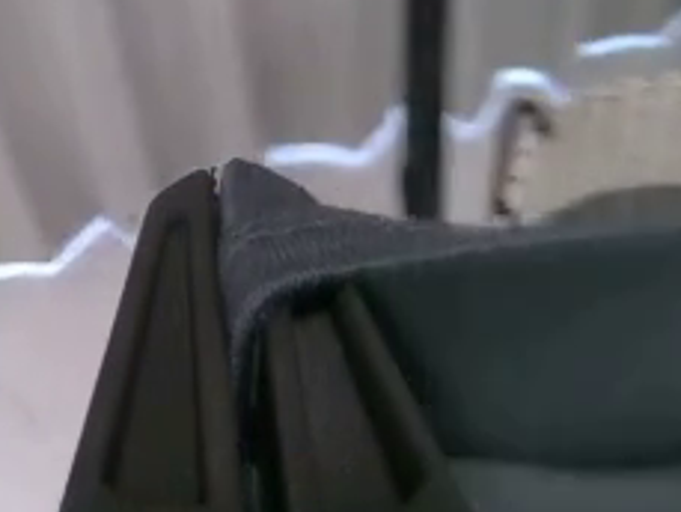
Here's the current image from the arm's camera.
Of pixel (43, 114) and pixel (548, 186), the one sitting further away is pixel (43, 114).
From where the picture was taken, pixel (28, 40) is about 4.3 feet away.
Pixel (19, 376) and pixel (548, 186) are 2.6 feet apart.
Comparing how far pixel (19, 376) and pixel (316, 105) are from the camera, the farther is pixel (316, 105).
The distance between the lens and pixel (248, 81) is 4.9 feet.
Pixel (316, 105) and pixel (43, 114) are 1.5 feet apart.
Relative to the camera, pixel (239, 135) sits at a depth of 5.1 feet.
